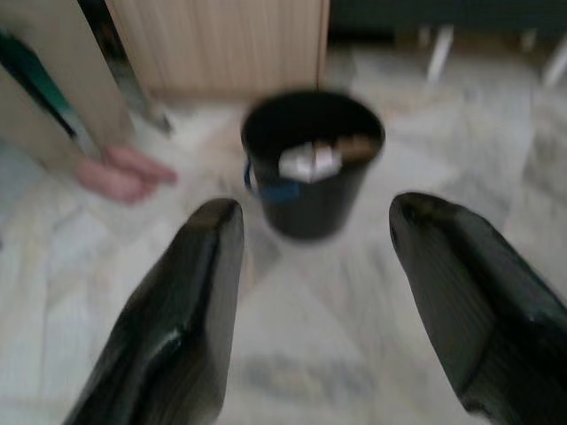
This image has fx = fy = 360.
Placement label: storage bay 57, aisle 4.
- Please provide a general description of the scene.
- A black bin containing white and brown items stands on a pale, patterned floor, with a light wooden panel behind it. Part of a person is visible at the left, and two dark gripper fingers extend into the foreground. The image is somewhat blurred.
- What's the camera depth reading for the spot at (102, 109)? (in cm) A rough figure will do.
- 87 cm
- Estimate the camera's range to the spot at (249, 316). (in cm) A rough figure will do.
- 78 cm
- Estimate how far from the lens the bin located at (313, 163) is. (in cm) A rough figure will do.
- 64 cm
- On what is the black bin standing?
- The black bin is standing on the pale, patterned floor.
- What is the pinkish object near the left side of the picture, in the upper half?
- It appears to be a person's bare foot.
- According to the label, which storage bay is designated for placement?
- The label designates storage bay 57.
